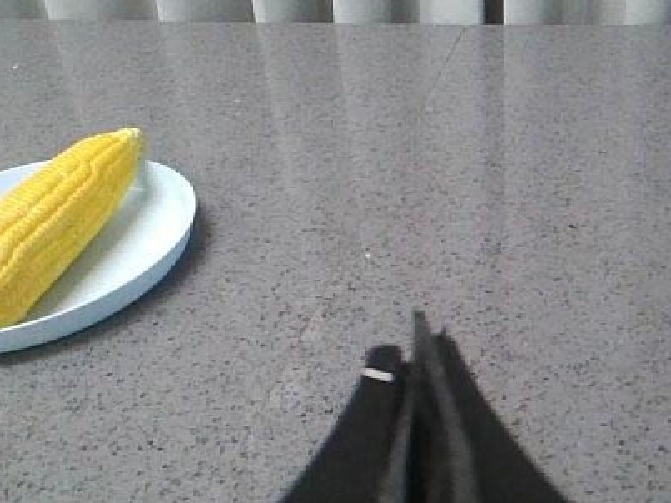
The surface at x=593, y=387 and the surface at x=523, y=190 are 0.174 meters apart.
The camera sees the surface at x=523, y=190 at a depth of 0.499 meters.
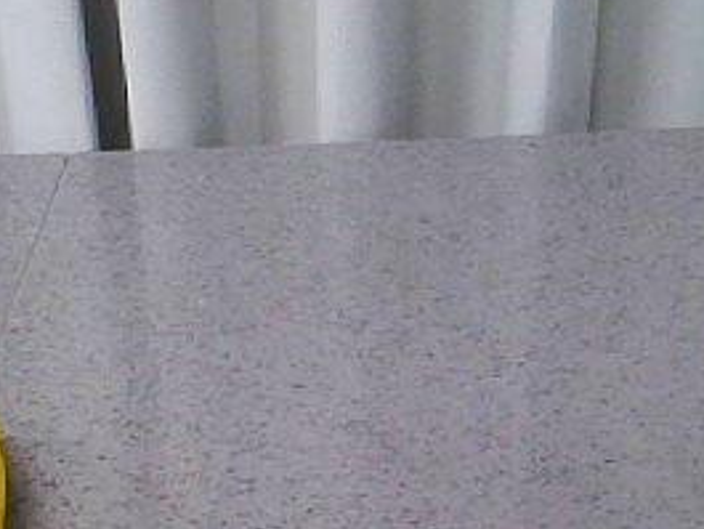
The surface at x=692, y=91 and the surface at x=572, y=269 are 0.223 meters apart.
The camera sees the surface at x=352, y=328 at a depth of 0.590 meters.
